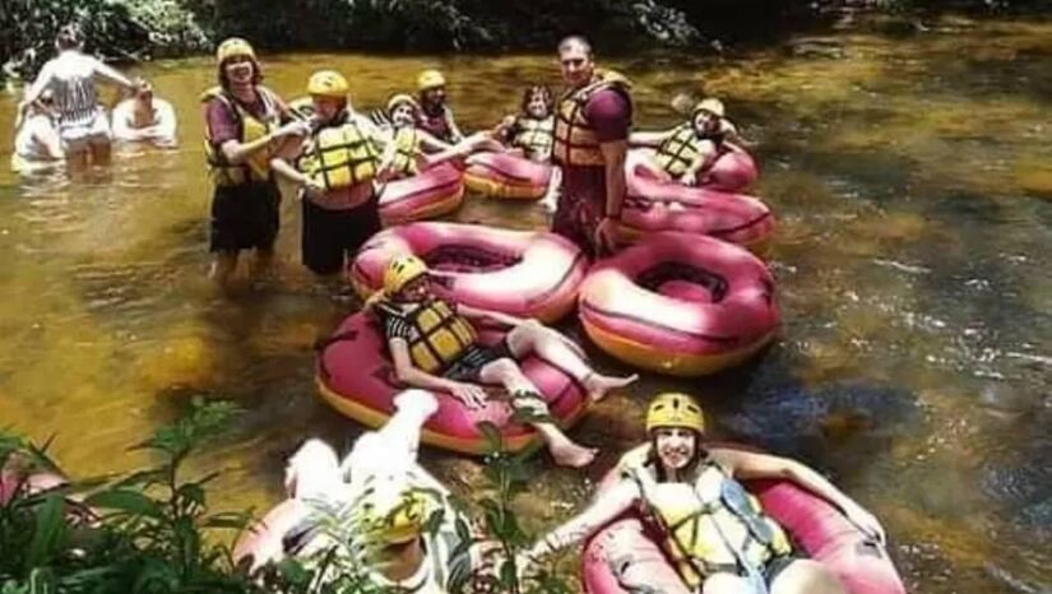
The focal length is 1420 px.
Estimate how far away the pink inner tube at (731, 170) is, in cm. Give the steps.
Endpoints: (700, 175), (758, 174)
True size ≈ 34.3 cm
Apparent size = sqrt((758 - 700)^2 + (175 - 174)^2) = 58 px
Depth = focal length * true size / apparent size = 1420 * 34.3 / 58 = 839.8 cm
